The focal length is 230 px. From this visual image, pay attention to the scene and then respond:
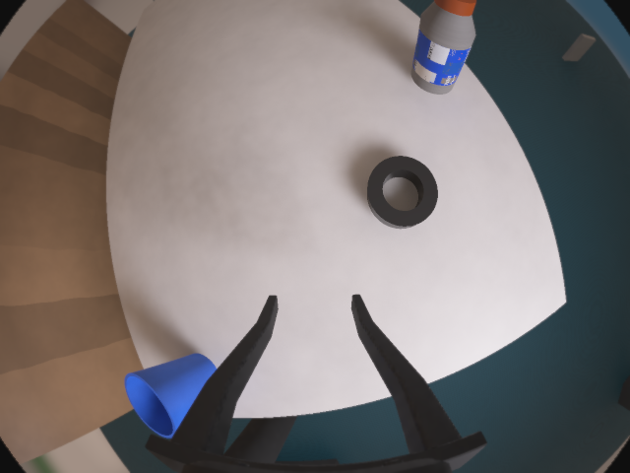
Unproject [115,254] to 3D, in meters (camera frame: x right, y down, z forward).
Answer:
(-0.295, 0.027, 0.254)

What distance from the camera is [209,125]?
0.23 metres

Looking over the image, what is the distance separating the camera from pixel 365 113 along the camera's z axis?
0.19m

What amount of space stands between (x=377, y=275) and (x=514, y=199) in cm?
15.0

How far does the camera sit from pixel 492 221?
0.16m

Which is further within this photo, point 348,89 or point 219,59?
point 219,59

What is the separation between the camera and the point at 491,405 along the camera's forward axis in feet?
2.48

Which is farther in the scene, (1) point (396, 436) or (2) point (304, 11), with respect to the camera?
(1) point (396, 436)

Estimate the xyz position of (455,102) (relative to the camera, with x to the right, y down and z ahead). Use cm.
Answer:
(13.7, -13.1, 17.2)

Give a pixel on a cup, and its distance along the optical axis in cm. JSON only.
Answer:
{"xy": [169, 388], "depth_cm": 13.6}

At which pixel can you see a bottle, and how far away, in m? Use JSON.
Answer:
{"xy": [443, 44], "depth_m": 0.114}

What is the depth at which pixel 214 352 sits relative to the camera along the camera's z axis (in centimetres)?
20.8

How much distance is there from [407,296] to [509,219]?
0.12 metres

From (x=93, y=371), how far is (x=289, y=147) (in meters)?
0.47

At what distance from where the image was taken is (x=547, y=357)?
69.6 cm

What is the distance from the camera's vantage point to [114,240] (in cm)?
25.6

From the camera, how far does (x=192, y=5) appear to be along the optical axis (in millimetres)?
285

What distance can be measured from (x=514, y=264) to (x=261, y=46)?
1.220ft

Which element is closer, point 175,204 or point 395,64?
point 395,64
